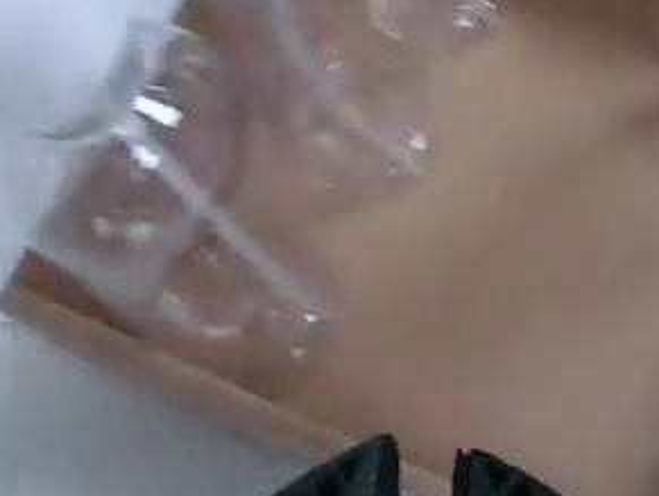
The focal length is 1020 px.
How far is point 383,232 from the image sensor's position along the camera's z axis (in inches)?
10.00

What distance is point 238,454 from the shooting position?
0.770 feet

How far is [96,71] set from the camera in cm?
29.0

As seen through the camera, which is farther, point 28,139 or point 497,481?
point 28,139

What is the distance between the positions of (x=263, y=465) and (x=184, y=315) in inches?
1.63

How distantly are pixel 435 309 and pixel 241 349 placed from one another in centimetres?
4.7

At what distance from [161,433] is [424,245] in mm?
76

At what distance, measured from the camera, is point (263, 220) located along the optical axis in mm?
262

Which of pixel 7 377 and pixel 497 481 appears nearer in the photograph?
pixel 497 481

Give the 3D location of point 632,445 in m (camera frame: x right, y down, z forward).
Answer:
(0.067, 0.043, 0.216)

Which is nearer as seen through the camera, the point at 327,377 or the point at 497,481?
the point at 497,481

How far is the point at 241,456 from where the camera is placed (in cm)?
23.4

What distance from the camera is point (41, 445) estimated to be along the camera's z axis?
9.65 inches

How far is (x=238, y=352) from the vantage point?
24.6 cm

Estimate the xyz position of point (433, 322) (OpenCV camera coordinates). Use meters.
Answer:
(0.024, 0.017, 0.240)

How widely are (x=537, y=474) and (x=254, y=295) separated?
81 millimetres

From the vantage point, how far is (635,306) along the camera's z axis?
228 mm
